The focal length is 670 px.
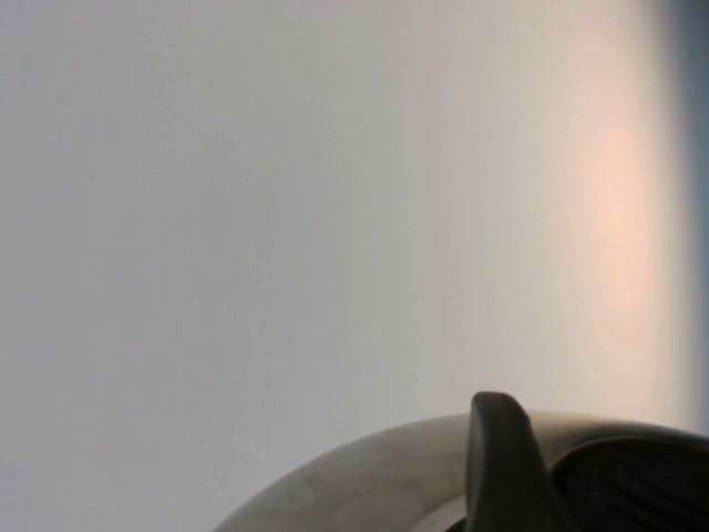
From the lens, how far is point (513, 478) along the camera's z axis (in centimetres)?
8.3

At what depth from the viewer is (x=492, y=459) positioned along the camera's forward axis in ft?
0.29
